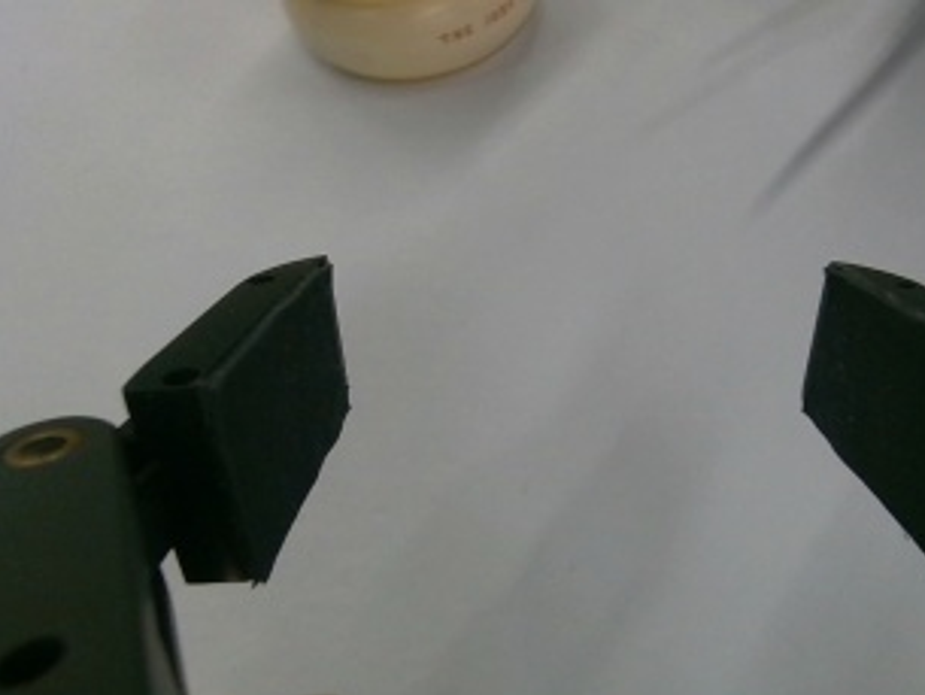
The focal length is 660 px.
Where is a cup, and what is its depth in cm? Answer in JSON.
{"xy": [413, 28], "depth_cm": 22.6}
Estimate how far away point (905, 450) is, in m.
0.085
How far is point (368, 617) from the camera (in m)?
0.163
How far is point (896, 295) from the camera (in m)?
0.089
